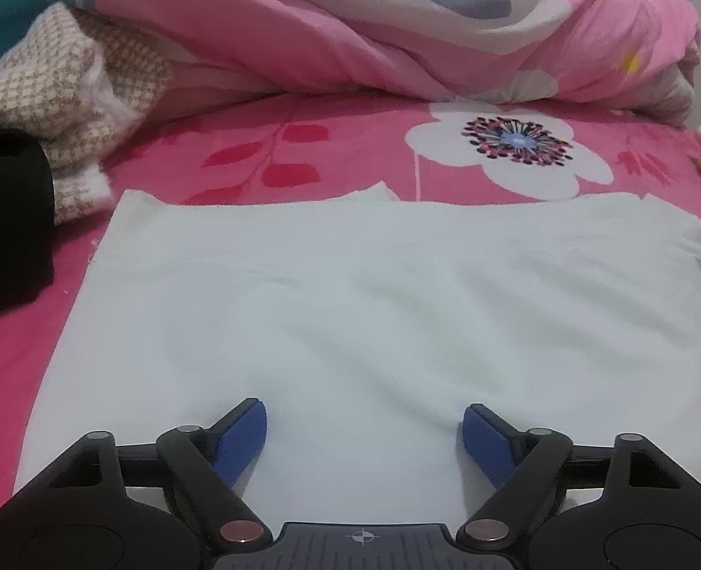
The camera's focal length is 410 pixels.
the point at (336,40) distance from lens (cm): 36.3
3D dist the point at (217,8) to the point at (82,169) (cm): 19.1
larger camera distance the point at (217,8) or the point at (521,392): point at (217,8)
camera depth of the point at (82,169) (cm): 28.2
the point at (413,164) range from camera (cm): 35.4
